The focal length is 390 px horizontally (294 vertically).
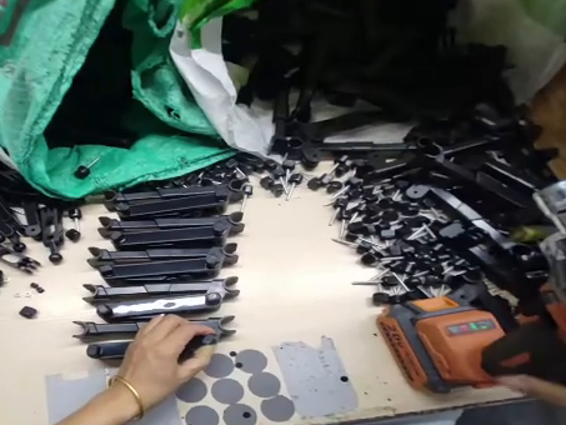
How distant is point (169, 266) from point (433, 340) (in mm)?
271

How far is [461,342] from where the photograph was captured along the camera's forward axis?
37.1 cm

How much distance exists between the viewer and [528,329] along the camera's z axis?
12.63 inches

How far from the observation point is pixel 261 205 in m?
0.509

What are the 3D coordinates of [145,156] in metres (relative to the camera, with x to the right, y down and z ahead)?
(-0.171, -0.094, 0.494)

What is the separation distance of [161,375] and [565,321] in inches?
10.92

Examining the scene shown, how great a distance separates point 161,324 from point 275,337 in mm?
138

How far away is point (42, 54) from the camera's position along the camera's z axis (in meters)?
0.368

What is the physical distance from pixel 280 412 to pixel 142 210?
324 mm

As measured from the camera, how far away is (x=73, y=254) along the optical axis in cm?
42.1

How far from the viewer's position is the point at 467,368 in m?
0.360

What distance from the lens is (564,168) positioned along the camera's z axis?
578mm

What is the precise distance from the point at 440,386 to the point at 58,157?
1.750 ft

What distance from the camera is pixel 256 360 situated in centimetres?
39.2

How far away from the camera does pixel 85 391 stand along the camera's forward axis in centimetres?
33.1

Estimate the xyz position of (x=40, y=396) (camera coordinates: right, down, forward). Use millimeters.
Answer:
(-244, 245, 315)

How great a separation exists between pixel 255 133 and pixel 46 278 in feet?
1.142

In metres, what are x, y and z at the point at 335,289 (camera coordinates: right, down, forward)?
(0.058, 0.115, 0.469)
